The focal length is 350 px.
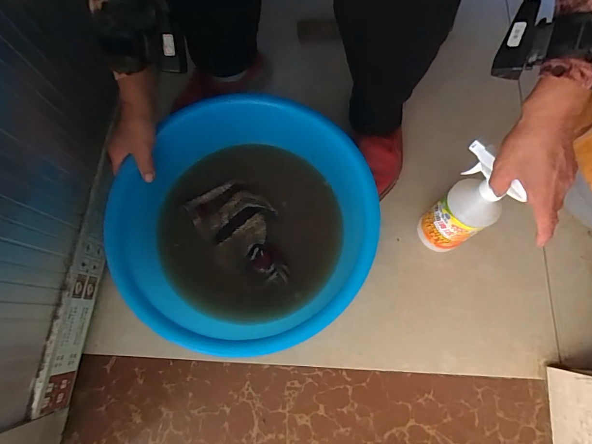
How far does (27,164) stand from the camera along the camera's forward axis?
415 millimetres

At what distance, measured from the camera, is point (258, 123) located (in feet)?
1.866

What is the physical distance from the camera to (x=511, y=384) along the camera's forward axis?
0.541 metres

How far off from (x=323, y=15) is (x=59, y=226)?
0.622 metres

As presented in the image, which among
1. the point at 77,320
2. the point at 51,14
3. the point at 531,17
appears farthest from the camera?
the point at 77,320

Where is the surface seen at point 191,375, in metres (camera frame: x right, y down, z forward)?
(-0.162, 0.238, 0.544)

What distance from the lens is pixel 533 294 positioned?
1.895 feet

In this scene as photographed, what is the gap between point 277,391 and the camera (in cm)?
53.8

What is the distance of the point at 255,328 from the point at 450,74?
62.4 cm

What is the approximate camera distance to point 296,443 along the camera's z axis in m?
0.521

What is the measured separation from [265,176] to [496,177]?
1.139 feet

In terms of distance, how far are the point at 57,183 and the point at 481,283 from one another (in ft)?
2.155

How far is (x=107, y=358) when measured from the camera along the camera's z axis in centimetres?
55.4

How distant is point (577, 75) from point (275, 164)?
0.410 metres

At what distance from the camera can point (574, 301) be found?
0.578 meters

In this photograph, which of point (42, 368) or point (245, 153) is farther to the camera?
point (245, 153)

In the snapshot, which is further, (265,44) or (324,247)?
(265,44)

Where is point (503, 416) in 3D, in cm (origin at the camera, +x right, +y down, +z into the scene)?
(31.5, 29.6, 53.1)

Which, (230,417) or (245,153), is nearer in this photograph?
(230,417)

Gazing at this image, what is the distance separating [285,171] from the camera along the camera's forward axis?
605mm

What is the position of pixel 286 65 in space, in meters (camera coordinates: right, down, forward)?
(-0.021, -0.330, 0.736)

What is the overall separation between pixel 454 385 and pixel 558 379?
14.8 centimetres

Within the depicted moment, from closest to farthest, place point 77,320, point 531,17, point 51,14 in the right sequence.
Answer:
point 531,17 < point 51,14 < point 77,320
